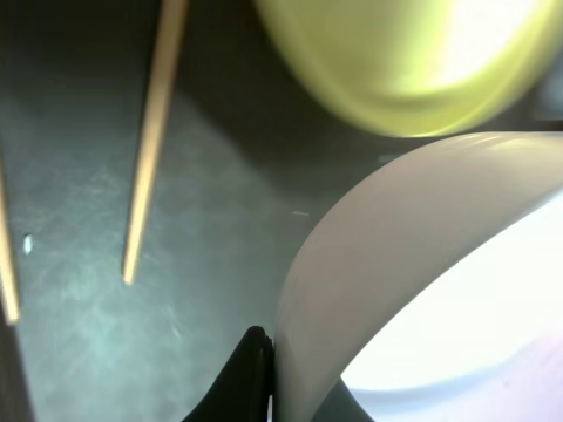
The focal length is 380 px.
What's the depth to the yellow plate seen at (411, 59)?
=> Roughly 19.9 cm
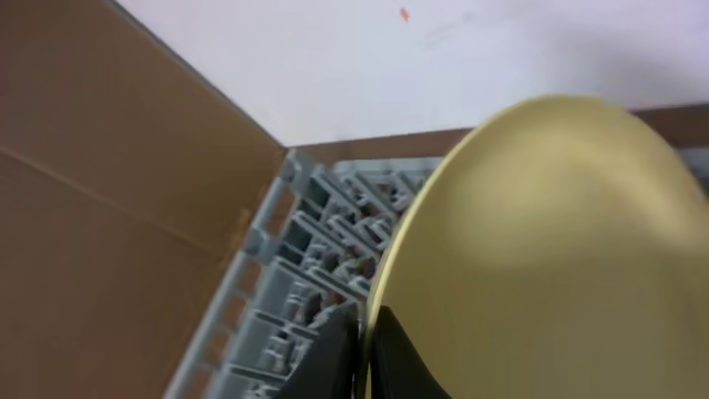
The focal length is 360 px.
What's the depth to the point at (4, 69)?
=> Roughly 37.2 cm
